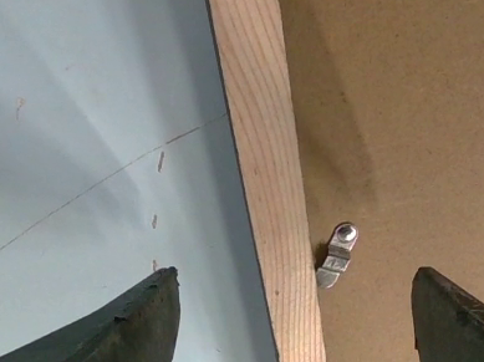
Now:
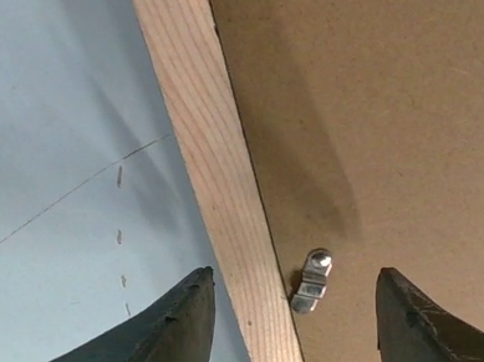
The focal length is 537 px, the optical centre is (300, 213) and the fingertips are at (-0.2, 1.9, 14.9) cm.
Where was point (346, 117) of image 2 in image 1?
[385, 92]
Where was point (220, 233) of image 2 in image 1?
[259, 199]
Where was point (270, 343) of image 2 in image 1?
[294, 315]
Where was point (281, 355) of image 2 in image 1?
[303, 327]
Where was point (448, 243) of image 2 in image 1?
[466, 223]
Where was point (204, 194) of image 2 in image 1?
[248, 159]
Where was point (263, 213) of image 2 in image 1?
[301, 180]
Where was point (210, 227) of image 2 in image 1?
[250, 192]
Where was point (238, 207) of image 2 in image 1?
[279, 173]
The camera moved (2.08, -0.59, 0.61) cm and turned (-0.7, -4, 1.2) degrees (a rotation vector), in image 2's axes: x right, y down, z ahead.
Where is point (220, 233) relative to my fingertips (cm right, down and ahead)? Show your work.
Same point in image 1: (259, 199)
Lens distortion: small
Corrected for the turn = (259, 199) rotated by (0.7, 4, -1.2) degrees = (296, 193)
Disparity in x = 296 - 220 = 76 px
Pixels from centre = 296 - 300 = -4 px
Depth = (focal length · move right - pixels from centre · move ahead) / disparity = (537 · 2.08 - (-4) · 0.61) / 76 = (1116.96 - (-2.44)) / 76 = 1119.4 / 76 = 14.7 cm
Right of the camera = (x - centre x) · depth / focal length = (220 - 300) · 14.7 / 537 = -2.2 cm
Down from the camera = (y - centre y) · depth / focal length = (233 - 213) · 14.7 / 537 = 0.5 cm
From the fingertips = (right, down, depth) - fingertips = (-2.2, 0.5, 14.7) - (-0.2, 1.9, 14.9) = (-2.0, -1.4, -0.2) cm
Between the fingers? maybe
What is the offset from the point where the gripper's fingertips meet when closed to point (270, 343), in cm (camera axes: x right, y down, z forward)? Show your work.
Same point in image 1: (294, 315)
Lens distortion: small
Corrected for the turn = (294, 315) rotated by (0.7, 4, -1.2) degrees = (334, 308)
Disparity in x = 334 - 270 = 64 px
Pixels from centre = 334 - 300 = 34 px
Depth = (focal length · move right - pixels from centre · move ahead) / disparity = (537 · 2.08 - 34 · 0.61) / 64 = (1116.96 - 20.74) / 64 = 1096.22 / 64 = 17.1 cm
Right of the camera = (x - centre x) · depth / focal length = (270 - 300) · 17.1 / 537 = -1.0 cm
Down from the camera = (y - centre y) · depth / focal length = (343 - 213) · 17.1 / 537 = 4.1 cm
From the fingertips = (right, down, depth) - fingertips = (-1.0, 4.1, 17.1) - (-0.2, 1.9, 14.9) = (-0.8, 2.2, 2.2) cm
Between the fingers? no
